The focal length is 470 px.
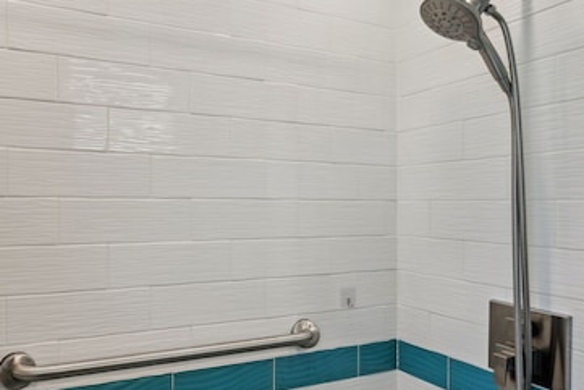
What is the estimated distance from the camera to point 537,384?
1.11 metres

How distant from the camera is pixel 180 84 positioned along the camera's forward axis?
109 cm

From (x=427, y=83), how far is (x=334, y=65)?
0.84 feet

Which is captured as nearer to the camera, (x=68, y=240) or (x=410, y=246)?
(x=68, y=240)

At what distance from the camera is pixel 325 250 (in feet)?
4.32

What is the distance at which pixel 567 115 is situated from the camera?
108 centimetres

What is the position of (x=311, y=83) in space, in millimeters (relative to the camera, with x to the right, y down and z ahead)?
(42, -298, 1305)

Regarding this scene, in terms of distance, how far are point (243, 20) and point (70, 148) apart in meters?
0.54

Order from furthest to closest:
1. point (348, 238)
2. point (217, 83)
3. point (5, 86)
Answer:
1. point (348, 238)
2. point (217, 83)
3. point (5, 86)

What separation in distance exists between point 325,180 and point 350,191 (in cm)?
9

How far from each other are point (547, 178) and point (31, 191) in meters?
1.08

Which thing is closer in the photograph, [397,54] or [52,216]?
[52,216]

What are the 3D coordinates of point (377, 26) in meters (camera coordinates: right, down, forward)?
(0.23, -0.48, 1.44)

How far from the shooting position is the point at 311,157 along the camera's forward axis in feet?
4.25

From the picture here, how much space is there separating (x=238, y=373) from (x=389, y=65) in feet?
3.17

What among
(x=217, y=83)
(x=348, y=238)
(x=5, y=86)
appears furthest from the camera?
(x=348, y=238)

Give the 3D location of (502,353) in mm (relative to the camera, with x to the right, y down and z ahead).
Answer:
(466, 364, 1162)

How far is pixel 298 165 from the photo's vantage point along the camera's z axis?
1.27 metres

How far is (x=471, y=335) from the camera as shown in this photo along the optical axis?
4.10ft

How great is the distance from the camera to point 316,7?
1.32 m

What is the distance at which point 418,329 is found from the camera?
1.39m

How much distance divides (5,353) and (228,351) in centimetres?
49

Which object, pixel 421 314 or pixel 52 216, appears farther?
pixel 421 314
